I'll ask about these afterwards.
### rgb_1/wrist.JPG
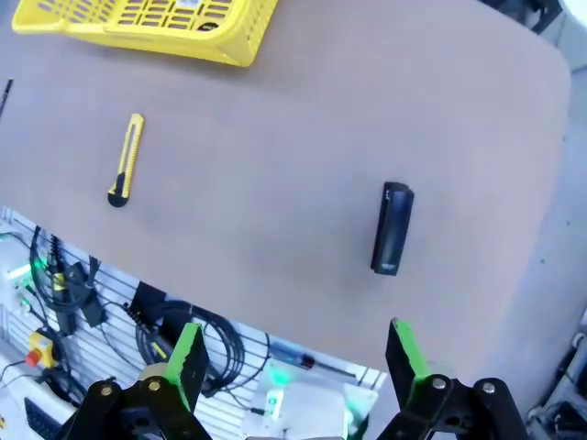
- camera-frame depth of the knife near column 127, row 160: 455 millimeters.
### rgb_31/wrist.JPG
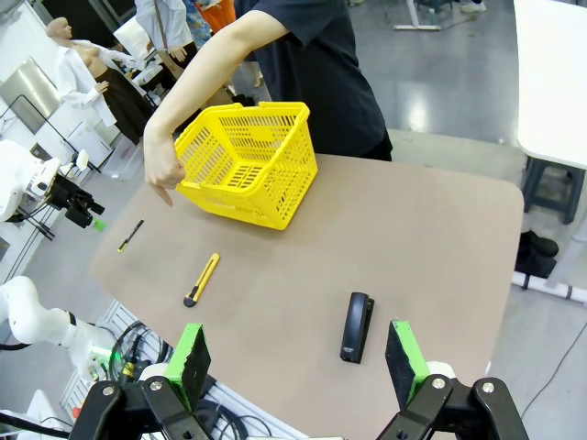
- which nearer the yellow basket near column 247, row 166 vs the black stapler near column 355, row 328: The black stapler.
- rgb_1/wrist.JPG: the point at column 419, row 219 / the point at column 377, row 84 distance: 191 millimeters.
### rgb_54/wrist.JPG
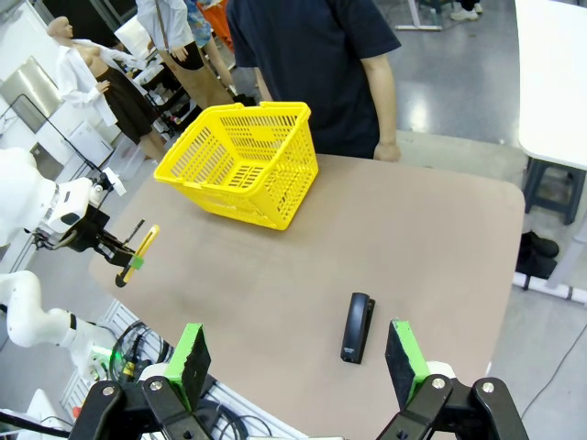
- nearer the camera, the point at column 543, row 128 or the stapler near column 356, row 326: The stapler near column 356, row 326.
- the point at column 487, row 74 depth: 2092 millimeters.
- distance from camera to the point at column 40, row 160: 3343 millimeters.
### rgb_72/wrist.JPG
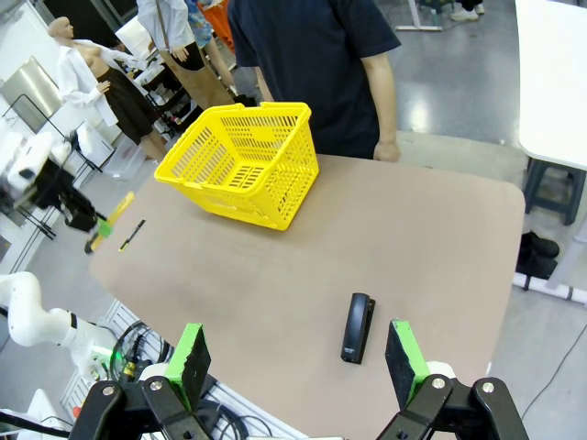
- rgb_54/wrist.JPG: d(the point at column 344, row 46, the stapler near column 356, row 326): 668 millimeters.
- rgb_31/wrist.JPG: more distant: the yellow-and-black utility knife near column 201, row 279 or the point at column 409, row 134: The point at column 409, row 134.
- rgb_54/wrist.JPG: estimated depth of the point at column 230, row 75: 2721 millimeters.
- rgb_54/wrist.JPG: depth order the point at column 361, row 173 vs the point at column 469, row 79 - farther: The point at column 469, row 79.
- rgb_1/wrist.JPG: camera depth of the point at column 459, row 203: 422 millimeters.
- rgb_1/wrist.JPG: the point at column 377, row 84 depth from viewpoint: 410 millimeters.
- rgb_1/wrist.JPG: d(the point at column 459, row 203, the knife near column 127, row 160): 489 millimeters.
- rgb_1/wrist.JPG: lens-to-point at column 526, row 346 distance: 1334 millimeters.
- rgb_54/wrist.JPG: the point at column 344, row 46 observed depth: 754 millimeters.
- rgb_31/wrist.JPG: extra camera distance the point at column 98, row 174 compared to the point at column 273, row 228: 2888 millimeters.
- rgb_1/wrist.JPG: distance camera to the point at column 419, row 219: 431 millimeters.
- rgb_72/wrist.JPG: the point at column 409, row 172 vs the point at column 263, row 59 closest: The point at column 409, row 172.
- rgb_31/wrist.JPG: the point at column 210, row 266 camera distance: 775 millimeters.
